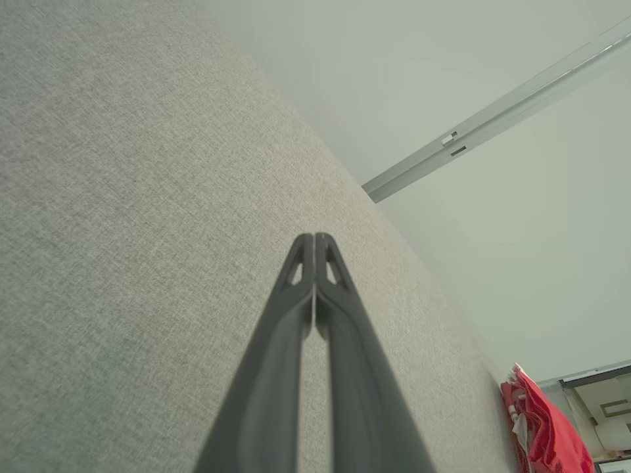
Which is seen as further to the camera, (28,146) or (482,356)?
(482,356)

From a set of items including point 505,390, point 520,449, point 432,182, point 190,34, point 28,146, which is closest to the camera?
point 28,146

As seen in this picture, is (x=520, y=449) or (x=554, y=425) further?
(x=520, y=449)

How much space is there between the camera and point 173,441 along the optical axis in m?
0.141

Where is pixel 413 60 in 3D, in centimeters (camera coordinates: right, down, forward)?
(19.6, -35.2, 62.3)

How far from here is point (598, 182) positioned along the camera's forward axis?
0.721 meters

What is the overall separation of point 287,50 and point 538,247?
31.31 inches

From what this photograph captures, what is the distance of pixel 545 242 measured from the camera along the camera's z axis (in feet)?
2.739

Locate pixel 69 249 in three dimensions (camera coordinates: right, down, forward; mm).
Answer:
(-110, 6, 136)

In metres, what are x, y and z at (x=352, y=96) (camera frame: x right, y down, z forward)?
(0.081, -0.304, 0.683)

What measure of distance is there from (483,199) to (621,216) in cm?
32.8

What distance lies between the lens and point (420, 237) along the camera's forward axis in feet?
2.920

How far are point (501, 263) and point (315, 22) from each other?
0.773 m

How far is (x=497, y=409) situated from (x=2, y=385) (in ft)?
1.780

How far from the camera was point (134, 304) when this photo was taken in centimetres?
14.9

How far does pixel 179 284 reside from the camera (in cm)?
16.9

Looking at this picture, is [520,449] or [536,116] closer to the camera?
[520,449]

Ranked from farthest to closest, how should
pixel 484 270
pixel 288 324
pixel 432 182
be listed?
pixel 484 270 > pixel 432 182 > pixel 288 324

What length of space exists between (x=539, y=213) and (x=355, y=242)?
683mm

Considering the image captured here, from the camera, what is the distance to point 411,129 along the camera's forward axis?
709mm

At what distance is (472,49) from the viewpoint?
59.7 cm

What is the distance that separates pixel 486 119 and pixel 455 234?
1.014 feet

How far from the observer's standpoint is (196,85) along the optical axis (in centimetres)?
25.5
